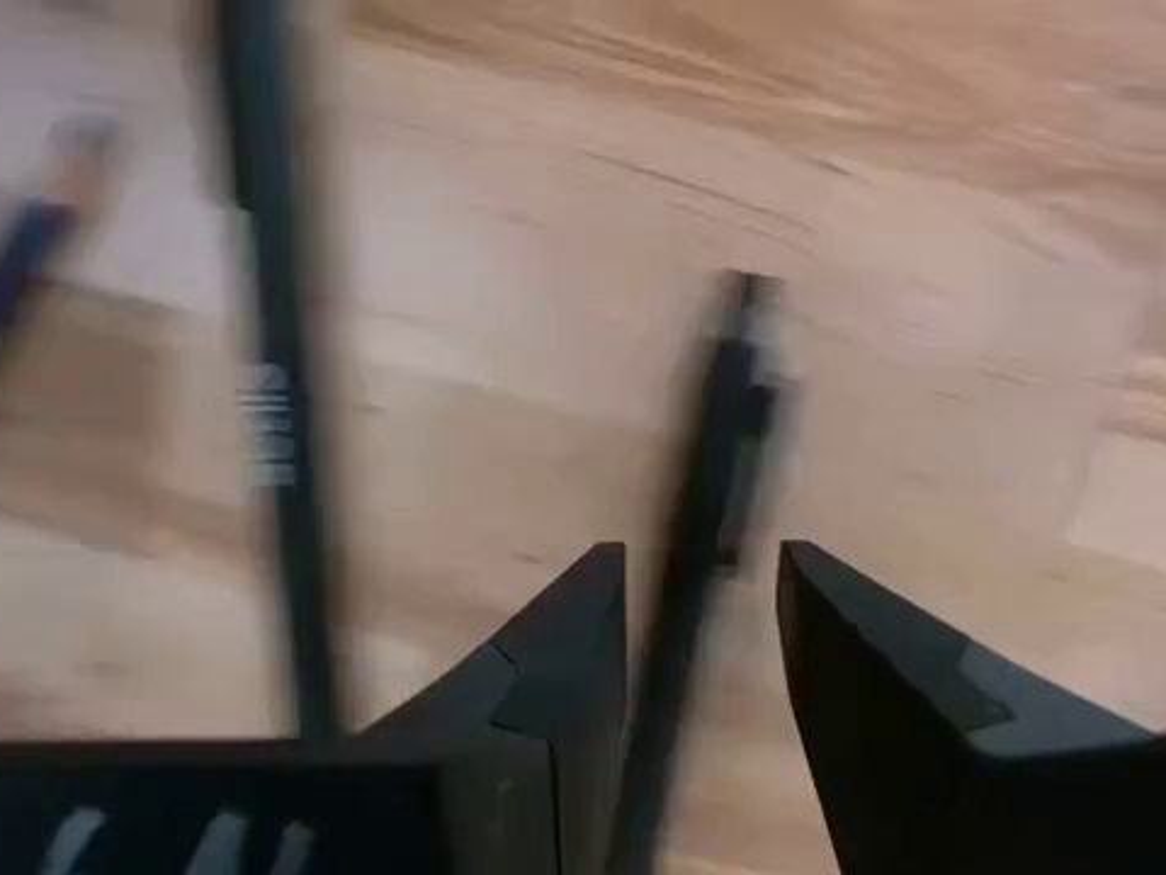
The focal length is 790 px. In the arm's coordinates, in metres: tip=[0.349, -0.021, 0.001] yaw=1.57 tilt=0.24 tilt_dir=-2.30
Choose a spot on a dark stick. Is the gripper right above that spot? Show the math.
Dark stick: at (265, 205)
Spot straight below the gripper: (719, 553)
Error right in the picture ≈ -0.067 m
Error up in the picture ≈ 0.051 m
Picture right, in the arm's axes = (cos(yaw), sin(yaw)) = (cos(1.57), sin(1.57)) = (0.001, 1.000)
Picture up, in the arm's axes = (-sin(yaw), cos(yaw)) = (-1.000, 0.001)
Move = error right × picture right + error up × picture up = -0.067 × (0.001, 1.000) + 0.051 × (-1.000, 0.001) = (-0.051, -0.067) m
New position = tip + move = (0.349, -0.021) + (-0.051, -0.067) = (0.298, -0.088) m
Length of the move = √((-0.051)² + (-0.067)²) = 0.084 m
Lined up (within 0.02 m)? 0.084 ≥ 0.02, so no
